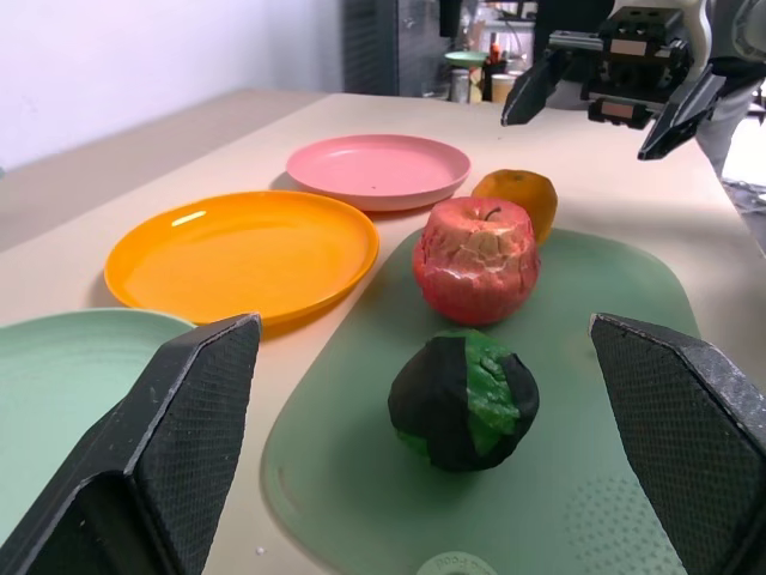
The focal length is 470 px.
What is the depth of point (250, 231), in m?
0.40
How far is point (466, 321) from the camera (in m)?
0.28
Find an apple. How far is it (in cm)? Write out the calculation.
Location: (476, 260)
Endpoints: (413, 261), (539, 261)
Apparent size = 539 - 413 = 126 px
Real size: about 7.4 cm
Depth = focal length * real size / apparent size = 470 * 7.4 / 126 = 27.6 cm
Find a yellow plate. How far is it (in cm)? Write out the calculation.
Location: (275, 254)
Endpoints: (108, 258), (375, 258)
Apparent size = 375 - 108 = 267 px
Real size: about 19.2 cm
Depth = focal length * real size / apparent size = 470 * 19.2 / 267 = 33.8 cm
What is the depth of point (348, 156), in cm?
55.7
